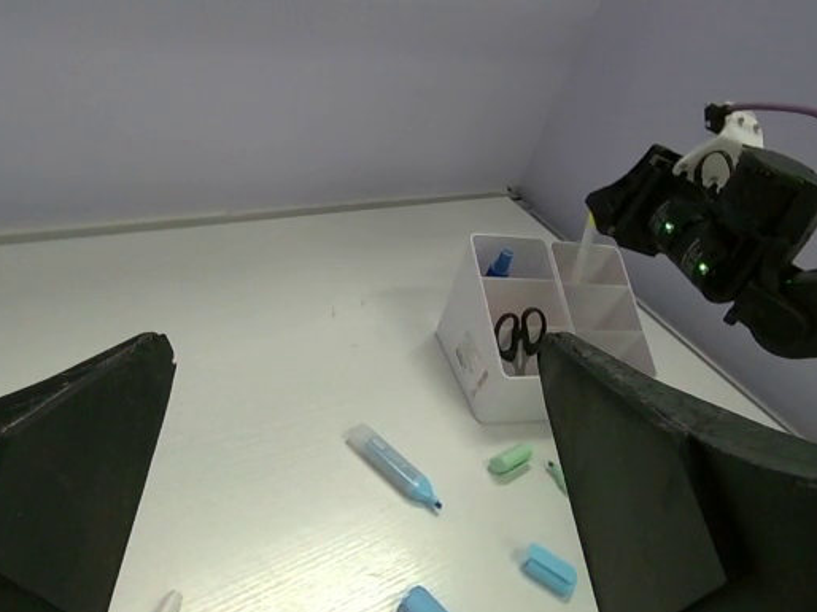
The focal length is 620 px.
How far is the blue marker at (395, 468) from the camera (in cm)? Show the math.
Real span: about 10.3 cm
Edge pixels: (352, 430), (440, 508)
Span in pixels = sqrt((440 - 352)^2 + (508 - 430)^2) = 118 px
Depth = focal length * real span / span in pixels = 620 * 10.3 / 118 = 54.1 cm
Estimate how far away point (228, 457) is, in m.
0.516
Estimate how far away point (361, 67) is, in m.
0.797
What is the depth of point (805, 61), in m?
0.723
